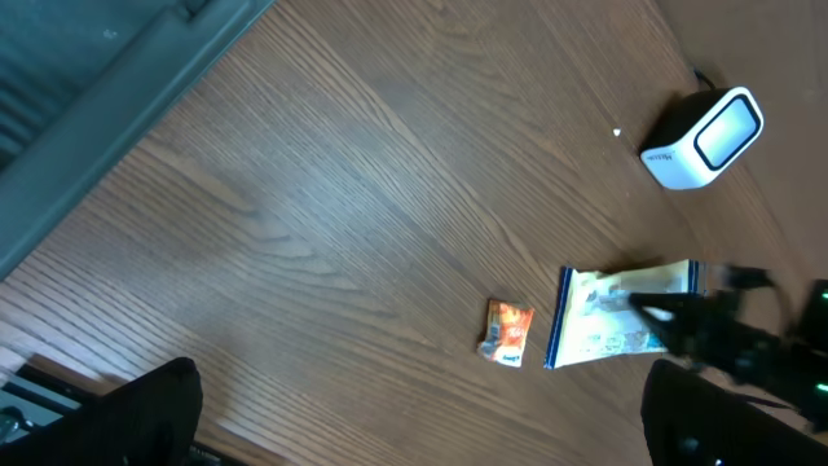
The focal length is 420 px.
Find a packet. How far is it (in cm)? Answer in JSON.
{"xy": [608, 332], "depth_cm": 58.3}
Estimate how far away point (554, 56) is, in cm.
50.1
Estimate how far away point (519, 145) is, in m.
0.498
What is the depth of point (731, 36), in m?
0.542
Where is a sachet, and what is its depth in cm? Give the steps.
Location: (509, 332)
Opposite edges: (498, 362), (512, 303)
Span in pixels = sqrt((512 - 498)^2 + (362 - 303)^2) = 61 px
Actual span: about 7.3 cm
Distance from the camera = focal length * actual span / span in pixels = 420 * 7.3 / 61 = 50.3 cm
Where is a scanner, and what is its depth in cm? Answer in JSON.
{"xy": [707, 136], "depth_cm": 53.1}
